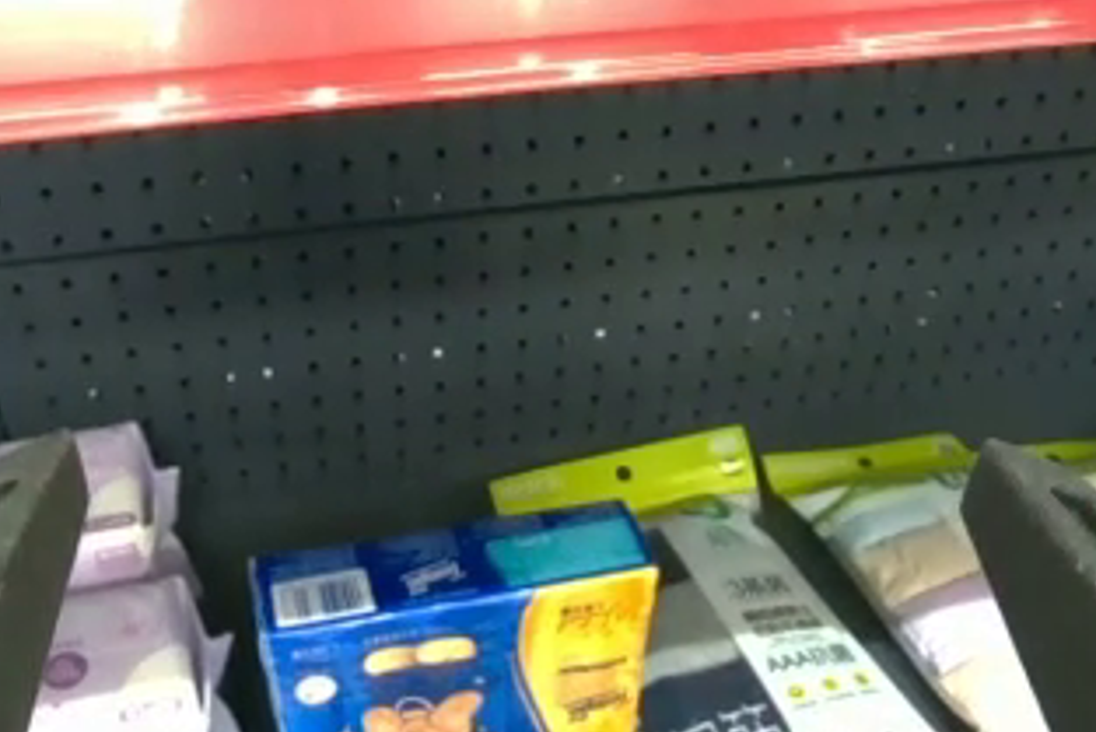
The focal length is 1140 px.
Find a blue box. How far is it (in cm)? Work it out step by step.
Location: (453, 635)
Edge pixels: (273, 701), (646, 640)
Size in the image = √((646 - 273)² + (701 - 640)²) = 378 px
Physical size ≈ 16.0 cm
Distance from the camera = focal length · physical size / size in the image = 1140 · 16.0 / 378 = 48.3 cm
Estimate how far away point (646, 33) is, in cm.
23.8
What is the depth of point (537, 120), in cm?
57.1
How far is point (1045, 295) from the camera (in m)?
0.699
